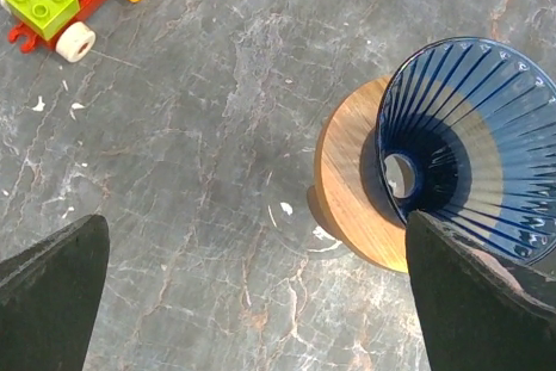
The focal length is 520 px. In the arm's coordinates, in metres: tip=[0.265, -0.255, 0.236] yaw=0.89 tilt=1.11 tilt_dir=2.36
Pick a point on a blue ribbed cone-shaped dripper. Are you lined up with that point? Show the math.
Blue ribbed cone-shaped dripper: pixel (479, 140)
Going straight down, the gripper lands at: (191, 255)
Gap right in the picture ≈ 0.125 m
Gap up in the picture ≈ 0.049 m
Picture right, in the arm's axes = (cos(yaw), sin(yaw)) = (cos(0.89), sin(0.89)) = (0.629, 0.777)
Picture up, in the arm's axes = (-sin(yaw), cos(yaw)) = (-0.777, 0.629)
Move = gap right × picture right + gap up × picture up = 0.125 × (0.629, 0.777) + 0.049 × (-0.777, 0.629) = (0.041, 0.128) m
Goal = tip + move = (0.265, -0.255) + (0.041, 0.128) = (0.306, -0.127) m
Length of the move = √(0.041² + 0.128²) = 0.134 m
Lined up (within 0.02 m)? 0.134 ≥ 0.02, so no
